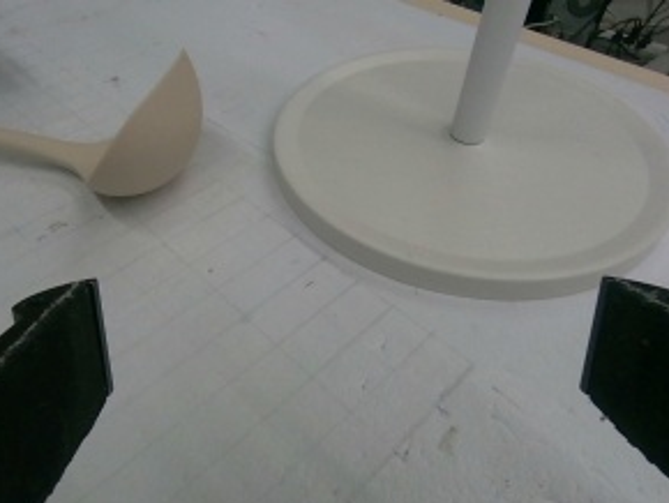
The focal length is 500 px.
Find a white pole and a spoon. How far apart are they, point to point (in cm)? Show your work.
White pole: pixel (490, 74), depth ≈ 24.1 cm
Spoon: pixel (130, 164), depth ≈ 23.1 cm
Offset in the image plane ≈ 17.7 cm
Depth offset = 24.1 - 23.1 = 1.0 cm
Total distance = √(offset in the image plane² + depth offset²) = √(17.7² + 1.0²) = 17.7 cm
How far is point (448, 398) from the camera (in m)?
0.181
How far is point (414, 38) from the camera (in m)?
0.374
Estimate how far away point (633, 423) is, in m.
0.082
